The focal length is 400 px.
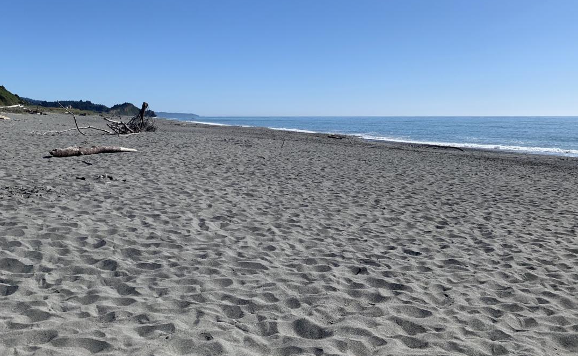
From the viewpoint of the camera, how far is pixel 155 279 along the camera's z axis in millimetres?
4465

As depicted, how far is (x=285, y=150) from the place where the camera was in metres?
20.4

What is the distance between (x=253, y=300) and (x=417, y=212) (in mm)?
5370

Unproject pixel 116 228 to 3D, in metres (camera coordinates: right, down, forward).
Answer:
(-2.66, 0.77, 6.02)

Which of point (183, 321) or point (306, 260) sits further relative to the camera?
point (306, 260)

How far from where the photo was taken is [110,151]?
46.2ft

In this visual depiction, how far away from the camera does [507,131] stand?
60056mm

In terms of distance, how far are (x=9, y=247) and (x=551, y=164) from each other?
924 inches

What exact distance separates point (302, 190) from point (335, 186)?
1176 millimetres

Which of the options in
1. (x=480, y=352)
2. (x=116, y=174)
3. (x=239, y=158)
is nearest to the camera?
(x=480, y=352)

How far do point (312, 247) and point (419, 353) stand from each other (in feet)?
8.97

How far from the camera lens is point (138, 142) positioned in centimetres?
1842

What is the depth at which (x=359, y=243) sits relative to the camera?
6325 millimetres

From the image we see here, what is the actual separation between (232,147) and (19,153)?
31.3 feet

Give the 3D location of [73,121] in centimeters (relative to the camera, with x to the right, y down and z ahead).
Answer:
(-2007, -527, 3637)

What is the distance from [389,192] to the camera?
1052 centimetres

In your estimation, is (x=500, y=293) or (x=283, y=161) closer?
(x=500, y=293)

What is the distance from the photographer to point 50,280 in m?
4.16

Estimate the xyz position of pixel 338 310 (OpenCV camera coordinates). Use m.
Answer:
(0.50, 1.36, 4.12)

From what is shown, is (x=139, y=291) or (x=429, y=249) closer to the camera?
(x=139, y=291)

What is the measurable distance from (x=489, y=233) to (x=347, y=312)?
175 inches

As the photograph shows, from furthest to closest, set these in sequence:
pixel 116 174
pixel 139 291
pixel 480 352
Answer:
pixel 116 174, pixel 139 291, pixel 480 352

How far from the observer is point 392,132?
183 feet
